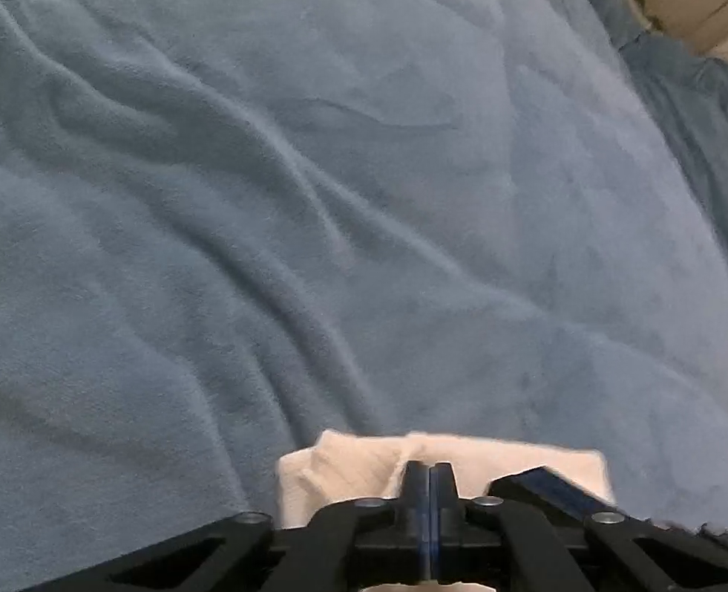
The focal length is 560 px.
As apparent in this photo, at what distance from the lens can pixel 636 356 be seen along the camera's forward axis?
0.30 m

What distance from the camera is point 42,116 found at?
18.2 centimetres

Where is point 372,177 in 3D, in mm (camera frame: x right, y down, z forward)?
(3, -57, 262)

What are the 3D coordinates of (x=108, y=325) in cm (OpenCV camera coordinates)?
(-8.2, 0.8, 16.3)

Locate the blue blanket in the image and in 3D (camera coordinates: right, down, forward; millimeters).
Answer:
(279, 165), at (-37, -56, 229)

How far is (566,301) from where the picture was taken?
0.970 ft

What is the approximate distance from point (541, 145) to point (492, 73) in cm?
7.6

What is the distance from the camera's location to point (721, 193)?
0.93 meters

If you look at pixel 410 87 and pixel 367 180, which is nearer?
pixel 367 180

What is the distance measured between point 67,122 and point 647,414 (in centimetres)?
31.9

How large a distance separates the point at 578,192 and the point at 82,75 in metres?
0.32

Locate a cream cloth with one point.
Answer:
(568, 463)

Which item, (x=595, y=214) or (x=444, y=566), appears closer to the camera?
(x=444, y=566)

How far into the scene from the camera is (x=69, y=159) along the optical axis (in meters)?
0.19

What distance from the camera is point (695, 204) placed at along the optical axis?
0.50 metres

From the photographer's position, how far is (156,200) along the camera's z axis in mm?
201

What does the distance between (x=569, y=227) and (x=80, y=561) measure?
319 millimetres

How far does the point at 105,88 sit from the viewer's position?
0.669 ft

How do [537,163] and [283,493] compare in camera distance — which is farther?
[537,163]
